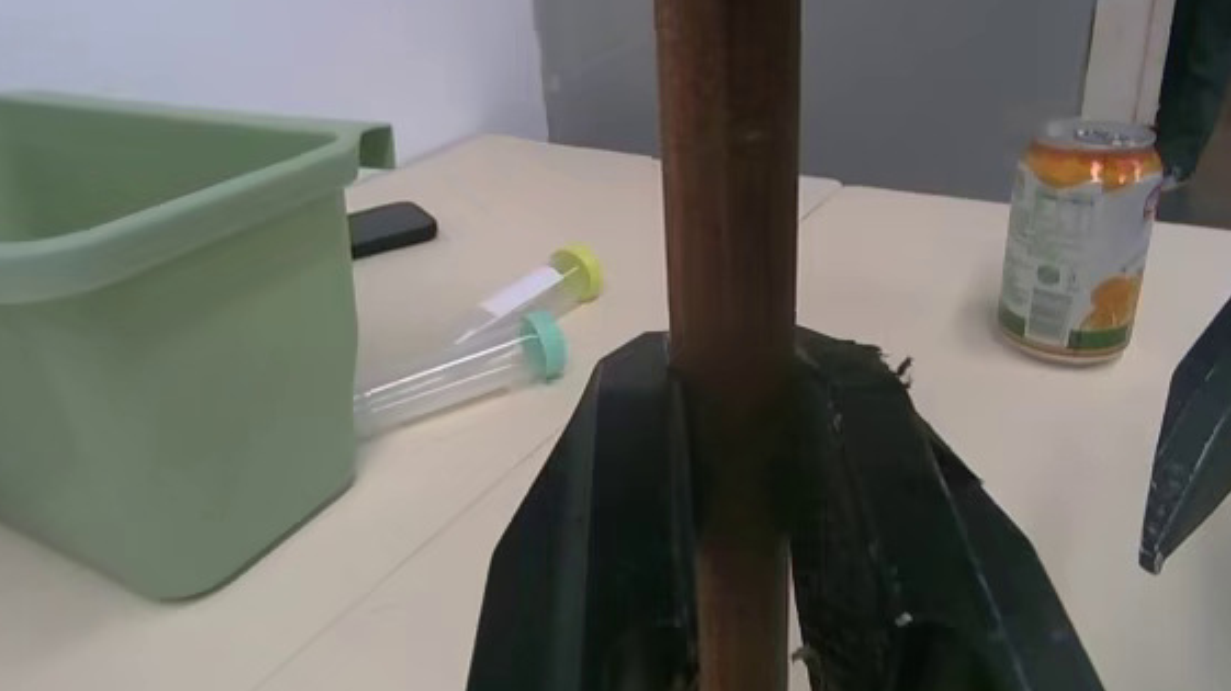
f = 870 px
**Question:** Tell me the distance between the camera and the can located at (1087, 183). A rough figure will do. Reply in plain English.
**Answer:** Depth: 36 cm.

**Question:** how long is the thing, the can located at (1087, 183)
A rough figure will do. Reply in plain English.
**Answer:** Approximately 11 cm.

